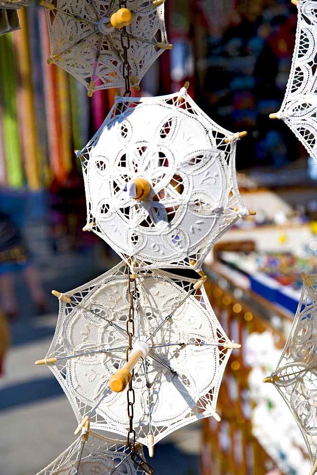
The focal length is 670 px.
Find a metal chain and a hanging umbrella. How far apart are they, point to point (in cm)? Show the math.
Metal chain: at (130, 387), depth ≈ 88.5 cm
Hanging umbrella: at (156, 345), depth ≈ 93.0 cm
Difference across the image ≈ 6.0 cm
Depth difference = 93.0 − 88.5 = 4.5 cm
Straight-line distance = √(difference across the image² + depth difference²) = √(6.0² + 4.5²) = 7.5 cm
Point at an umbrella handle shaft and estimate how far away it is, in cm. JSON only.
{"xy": [125, 373], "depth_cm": 81.2}
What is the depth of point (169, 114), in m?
0.866
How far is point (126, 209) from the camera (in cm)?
89.8
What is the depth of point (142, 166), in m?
0.861
